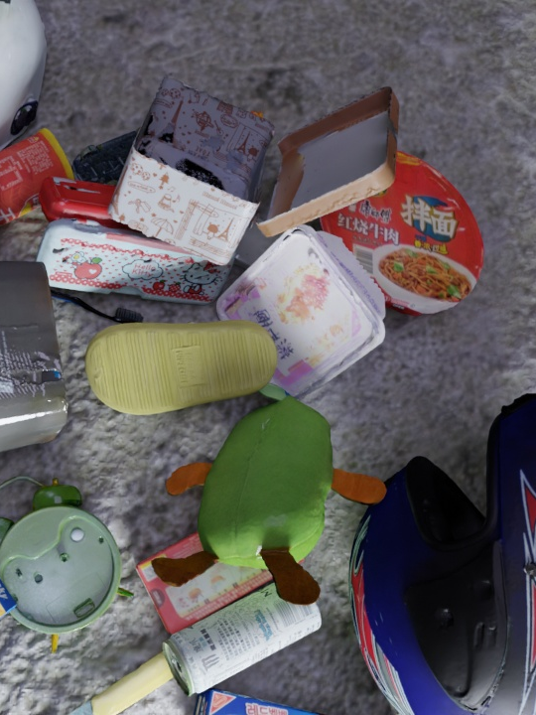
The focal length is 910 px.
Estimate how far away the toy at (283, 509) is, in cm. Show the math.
Opposite edges: (292, 396), (170, 586)
Actual span ≈ 21.3 cm
Apparent span = √((292 - 170)² + (586 - 396)²) = 226 px
Depth = focal length · actual span / apparent span = 910 · 21.3 / 226 = 85.8 cm
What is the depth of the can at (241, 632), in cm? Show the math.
Opposite edges: (174, 676), (315, 603)
Actual span ≈ 15.0 cm
Apparent span = √((315 - 174)² + (676 - 603)²) = 159 px
Depth = focal length · actual span / apparent span = 910 · 15.0 / 159 = 85.8 cm
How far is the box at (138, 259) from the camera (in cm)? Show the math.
Opposite edges: (39, 246), (230, 268)
Actual span ≈ 19.5 cm
Apparent span = √((230 - 39)² + (268 - 246)²) = 192 px
Depth = focal length · actual span / apparent span = 910 · 19.5 / 192 = 92.4 cm
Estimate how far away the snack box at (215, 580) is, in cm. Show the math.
Opposite edges: (165, 629), (269, 572)
Actual span ≈ 11.7 cm
Apparent span = √((269 - 165)² + (629 - 572)²) = 119 px
Depth = focal length · actual span / apparent span = 910 · 11.7 / 119 = 89.5 cm
